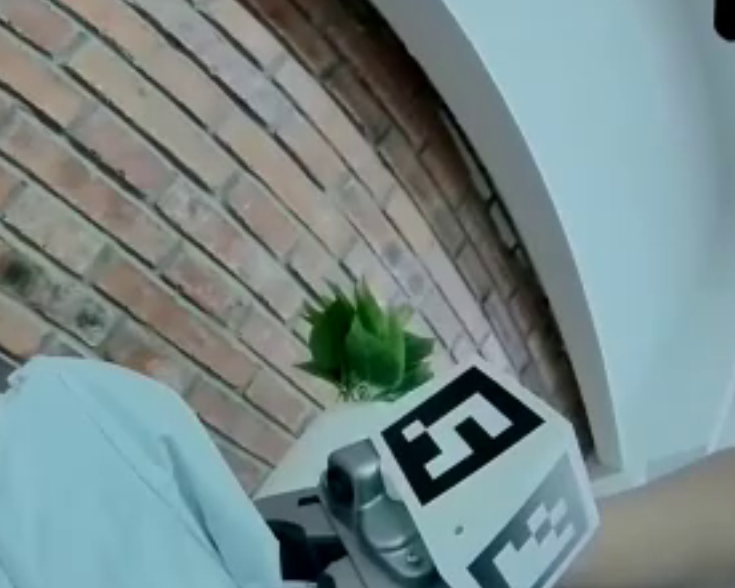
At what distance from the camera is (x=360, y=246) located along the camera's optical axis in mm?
642

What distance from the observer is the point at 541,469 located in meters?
0.12

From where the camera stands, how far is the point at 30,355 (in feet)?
1.16

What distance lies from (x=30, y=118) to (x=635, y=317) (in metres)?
1.29

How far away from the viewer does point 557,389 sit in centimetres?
111.3

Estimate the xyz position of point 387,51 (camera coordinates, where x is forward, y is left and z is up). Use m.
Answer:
(0.652, -0.045, 0.391)

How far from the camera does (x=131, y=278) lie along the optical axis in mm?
431

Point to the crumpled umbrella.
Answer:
(67, 517)

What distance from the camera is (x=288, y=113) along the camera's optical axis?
0.55 m

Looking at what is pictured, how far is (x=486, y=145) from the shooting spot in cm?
69.9

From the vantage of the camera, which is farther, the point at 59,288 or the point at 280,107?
the point at 280,107

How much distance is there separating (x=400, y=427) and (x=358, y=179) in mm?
527

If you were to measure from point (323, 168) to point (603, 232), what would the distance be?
0.61 meters

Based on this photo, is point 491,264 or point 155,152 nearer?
point 155,152

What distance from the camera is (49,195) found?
0.37 m

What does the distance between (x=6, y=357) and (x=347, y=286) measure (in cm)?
47.7

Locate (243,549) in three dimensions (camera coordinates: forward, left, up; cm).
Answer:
(10.7, 3.8, -8.2)

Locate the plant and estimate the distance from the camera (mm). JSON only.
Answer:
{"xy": [368, 341], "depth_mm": 355}

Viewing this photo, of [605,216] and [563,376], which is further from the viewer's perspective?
[563,376]
